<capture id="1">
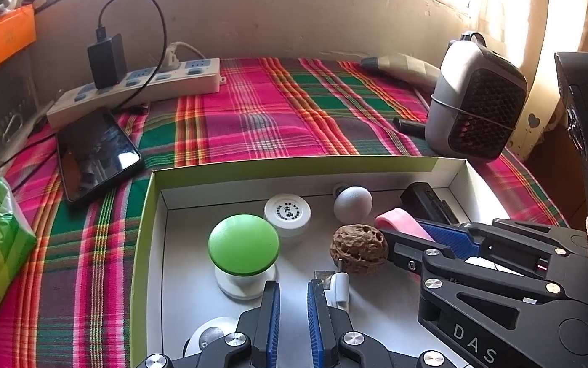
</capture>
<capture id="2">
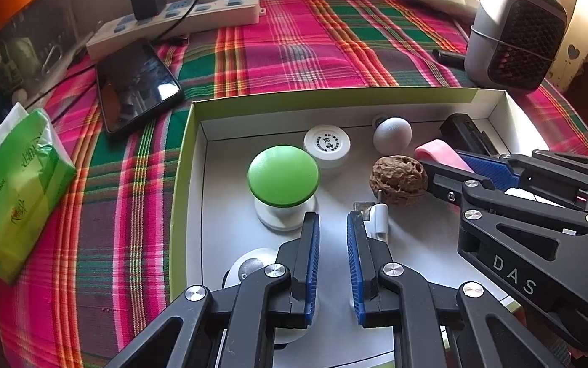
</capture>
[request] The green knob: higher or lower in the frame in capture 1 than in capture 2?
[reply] lower
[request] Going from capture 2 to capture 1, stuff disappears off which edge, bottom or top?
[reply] bottom
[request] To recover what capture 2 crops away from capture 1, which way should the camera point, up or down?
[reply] up
